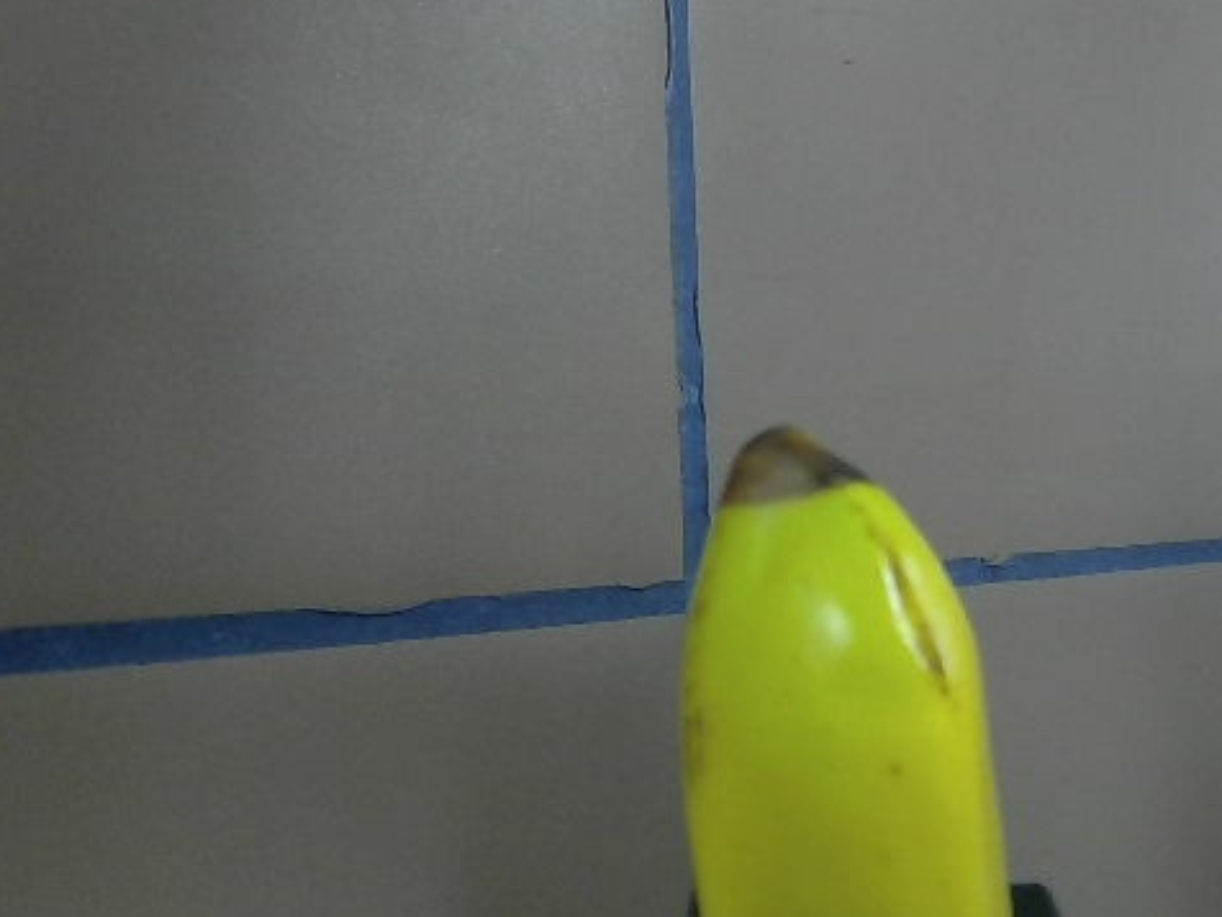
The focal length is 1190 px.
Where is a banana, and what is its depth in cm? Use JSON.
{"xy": [843, 800], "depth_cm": 11.7}
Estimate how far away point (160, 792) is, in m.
0.271
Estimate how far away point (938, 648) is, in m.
0.125
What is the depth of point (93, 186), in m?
0.283
